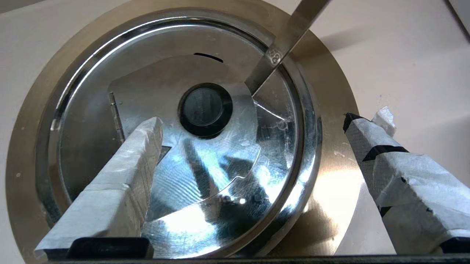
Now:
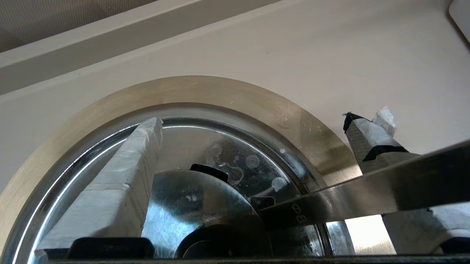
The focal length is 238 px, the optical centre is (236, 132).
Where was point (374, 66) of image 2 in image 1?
out of view
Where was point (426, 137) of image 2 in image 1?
[384, 38]
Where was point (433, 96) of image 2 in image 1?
[392, 10]
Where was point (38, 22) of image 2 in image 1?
out of view
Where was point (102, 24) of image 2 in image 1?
out of view
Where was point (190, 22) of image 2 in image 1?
out of view
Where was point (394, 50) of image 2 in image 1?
out of view
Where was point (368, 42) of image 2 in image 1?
out of view
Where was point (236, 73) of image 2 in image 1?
out of view
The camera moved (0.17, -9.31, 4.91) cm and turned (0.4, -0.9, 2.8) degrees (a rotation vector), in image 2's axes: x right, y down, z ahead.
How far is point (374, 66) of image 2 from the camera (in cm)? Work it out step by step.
Same point in image 1: out of view, so can't triangulate
Estimated depth ≈ 18.1 cm
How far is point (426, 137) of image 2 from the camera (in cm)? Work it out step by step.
Same point in image 1: (384, 38)
Lens distortion: small
Corrected for the turn = (384, 38) rotated by (-0.4, 0.9, -2.8) degrees = (384, 32)
Shift in y = 32 − 137 = -105 px
Pixels from centre = 32 − 132 = -100 px
Depth = (focal length × move down − pixels from centre × move ahead) / shift = (238 × (-9.31) − (-100) × 4.91) / (-105) = (-2215.78 − (-491)) / (-105) = -1724.78 / (-105) = 16.4 cm
